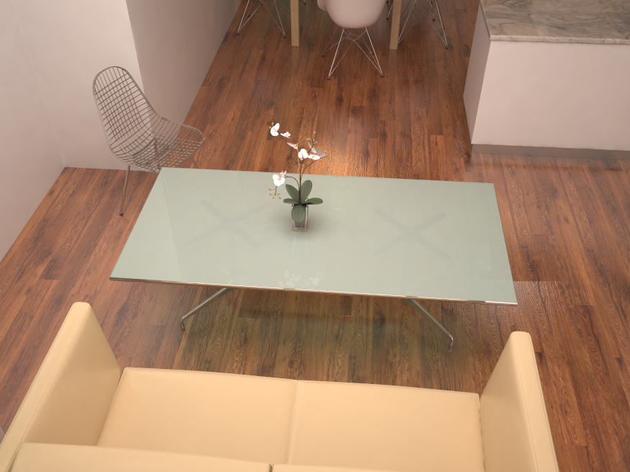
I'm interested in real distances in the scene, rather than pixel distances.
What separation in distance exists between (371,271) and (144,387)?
1146mm

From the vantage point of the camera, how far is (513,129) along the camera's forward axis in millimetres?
4635

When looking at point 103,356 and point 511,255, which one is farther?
point 511,255

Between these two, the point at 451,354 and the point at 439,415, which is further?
the point at 451,354

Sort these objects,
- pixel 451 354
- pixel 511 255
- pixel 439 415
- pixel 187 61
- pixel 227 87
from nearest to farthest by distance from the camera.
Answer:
pixel 439 415 < pixel 451 354 < pixel 511 255 < pixel 187 61 < pixel 227 87

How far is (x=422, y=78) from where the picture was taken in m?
5.78

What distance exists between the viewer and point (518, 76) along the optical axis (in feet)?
14.4

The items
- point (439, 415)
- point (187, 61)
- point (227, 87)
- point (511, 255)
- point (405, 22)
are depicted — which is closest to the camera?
point (439, 415)

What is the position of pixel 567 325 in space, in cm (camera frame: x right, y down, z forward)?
(138, 49, 345)

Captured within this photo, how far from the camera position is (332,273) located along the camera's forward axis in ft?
9.67

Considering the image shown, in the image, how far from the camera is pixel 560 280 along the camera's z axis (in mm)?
3729

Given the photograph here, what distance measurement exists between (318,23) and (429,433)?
526cm

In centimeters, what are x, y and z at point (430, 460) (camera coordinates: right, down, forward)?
(44, 85, 234)

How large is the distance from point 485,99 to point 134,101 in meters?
2.40

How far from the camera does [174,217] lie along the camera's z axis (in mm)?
3284

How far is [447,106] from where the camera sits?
5371mm

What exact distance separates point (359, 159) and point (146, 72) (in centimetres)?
161

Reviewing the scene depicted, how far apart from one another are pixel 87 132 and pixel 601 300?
11.5 ft

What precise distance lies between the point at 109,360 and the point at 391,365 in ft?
4.64

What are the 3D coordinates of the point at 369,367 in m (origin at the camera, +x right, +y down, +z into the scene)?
(0.28, 0.68, 3.22)

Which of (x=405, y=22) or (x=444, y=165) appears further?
(x=405, y=22)

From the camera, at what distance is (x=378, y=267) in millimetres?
2979

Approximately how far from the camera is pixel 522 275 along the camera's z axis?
148 inches
